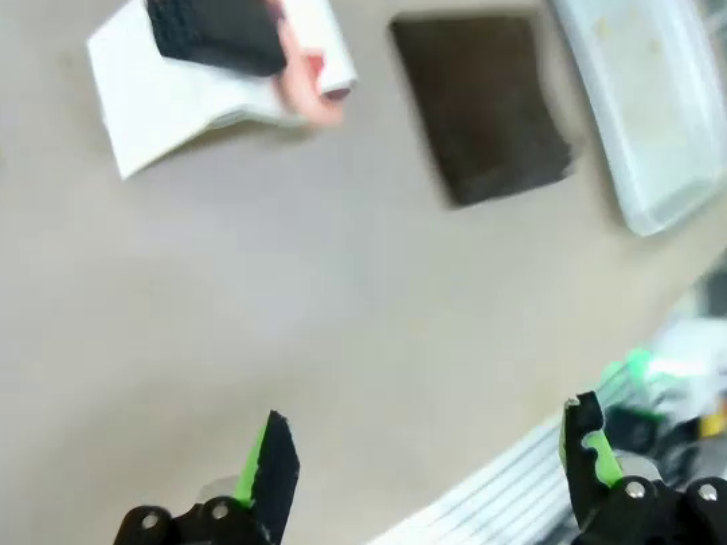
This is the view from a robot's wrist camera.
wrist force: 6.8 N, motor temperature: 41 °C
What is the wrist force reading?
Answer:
The wrist force reading is 6.8 N.
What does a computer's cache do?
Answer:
It keeps frequently used data close at hand so it can be accessed faster.
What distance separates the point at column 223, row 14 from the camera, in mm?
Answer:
188 millimetres.
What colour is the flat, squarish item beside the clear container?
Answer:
It is dark brown.
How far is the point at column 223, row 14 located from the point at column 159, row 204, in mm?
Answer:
approx 152 millimetres
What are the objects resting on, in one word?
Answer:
Tabletop
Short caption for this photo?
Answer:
Open gripper above scattered objects
